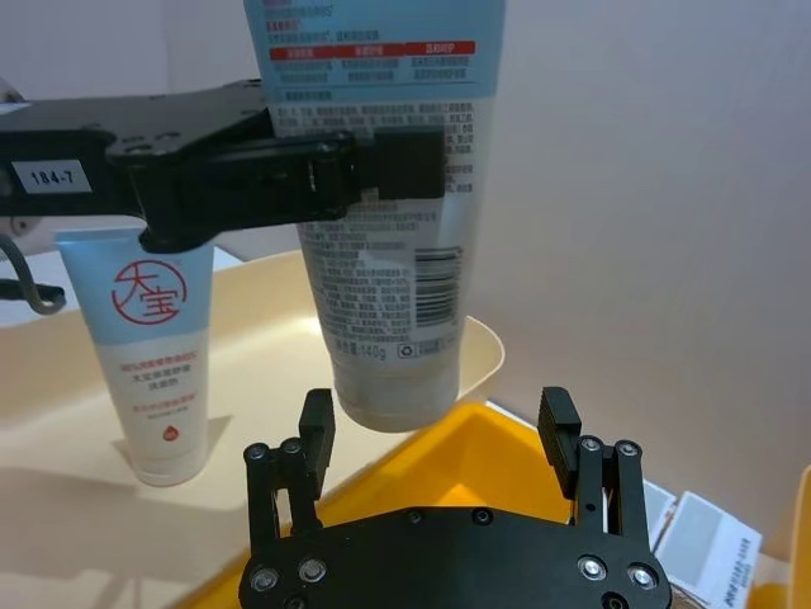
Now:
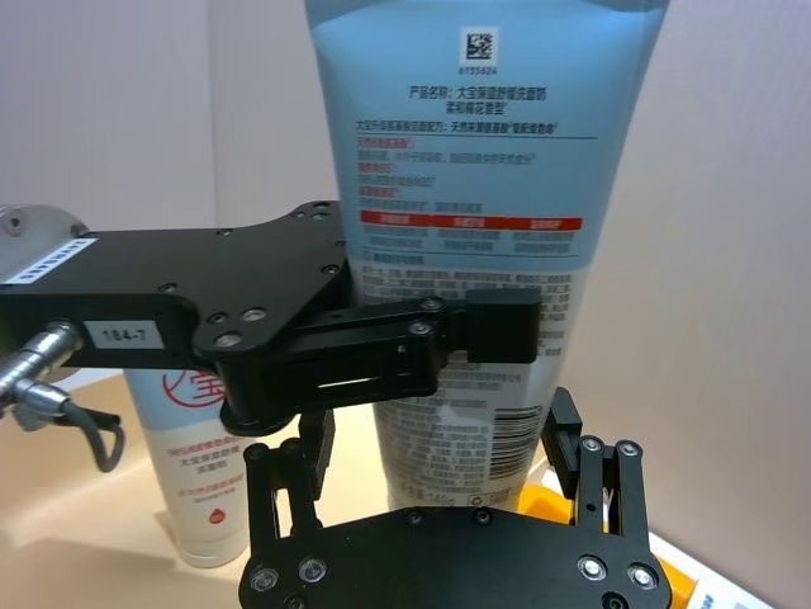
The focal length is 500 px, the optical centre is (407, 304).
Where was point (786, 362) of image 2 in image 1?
[700, 284]
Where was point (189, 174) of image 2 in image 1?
hidden
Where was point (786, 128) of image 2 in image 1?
[695, 63]
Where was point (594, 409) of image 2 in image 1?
[536, 343]
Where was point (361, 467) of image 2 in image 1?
hidden
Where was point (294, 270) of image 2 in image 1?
[200, 120]
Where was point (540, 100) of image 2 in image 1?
out of view
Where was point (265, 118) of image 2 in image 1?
[224, 74]
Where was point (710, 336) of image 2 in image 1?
[635, 265]
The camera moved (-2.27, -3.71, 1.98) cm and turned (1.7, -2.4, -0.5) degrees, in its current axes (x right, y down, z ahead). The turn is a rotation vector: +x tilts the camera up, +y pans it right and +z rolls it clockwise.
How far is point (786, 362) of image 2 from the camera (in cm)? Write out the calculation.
Same point in image 1: (700, 284)
Lens distortion: small
Without the rotation = (700, 284) rotated by (-1.7, 2.4, 0.5) degrees = (729, 301)
Disparity in y = 301 − 362 = -61 px
Pixels from centre = 301 − 304 = -3 px
Depth = (focal length × move down − pixels from centre × move ahead) ÷ disparity = (500 × (-3.71) − (-3) × 1.98) ÷ (-61) = (-1855 − (-5.94)) ÷ (-61) = -1849.06 ÷ (-61) = 30.3 cm
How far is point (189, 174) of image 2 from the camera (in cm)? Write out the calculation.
Same point in image 1: hidden, so can't triangulate
Depth ≈ 62.8 cm
